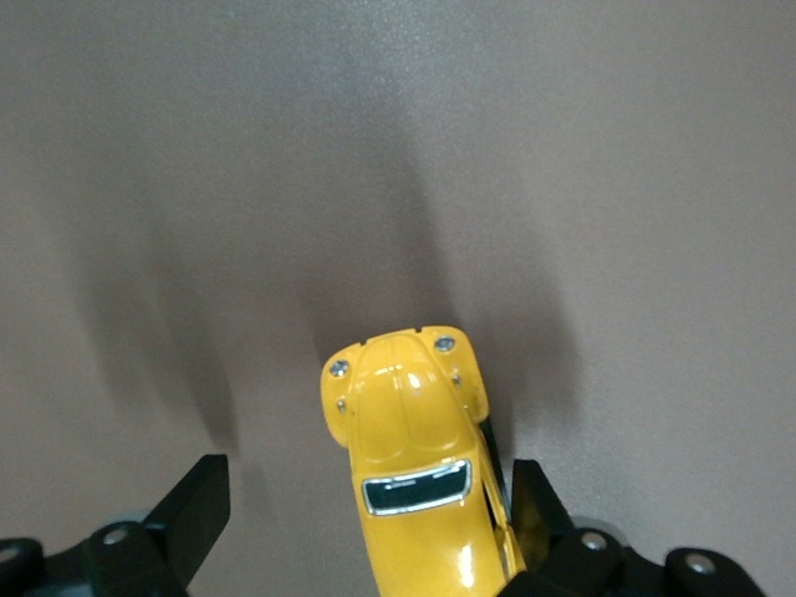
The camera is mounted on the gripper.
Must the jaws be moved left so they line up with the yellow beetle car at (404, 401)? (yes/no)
No.
